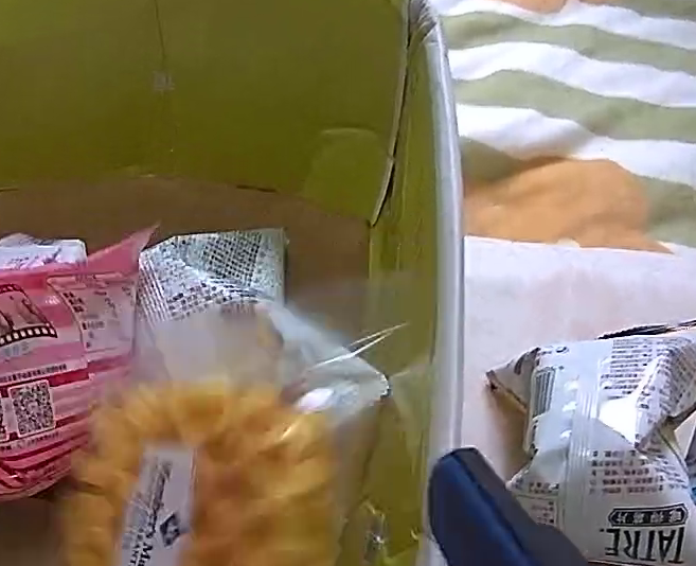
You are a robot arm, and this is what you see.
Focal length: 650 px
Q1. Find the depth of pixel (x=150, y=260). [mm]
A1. Approximately 239mm

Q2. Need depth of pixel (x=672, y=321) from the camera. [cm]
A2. Approximately 33.3cm

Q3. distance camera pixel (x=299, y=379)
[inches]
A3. Approximately 8.8in

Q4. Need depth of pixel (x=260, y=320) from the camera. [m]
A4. Approximately 0.231m

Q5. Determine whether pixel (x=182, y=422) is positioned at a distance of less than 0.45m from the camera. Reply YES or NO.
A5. YES

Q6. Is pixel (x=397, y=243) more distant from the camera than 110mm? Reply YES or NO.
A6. YES

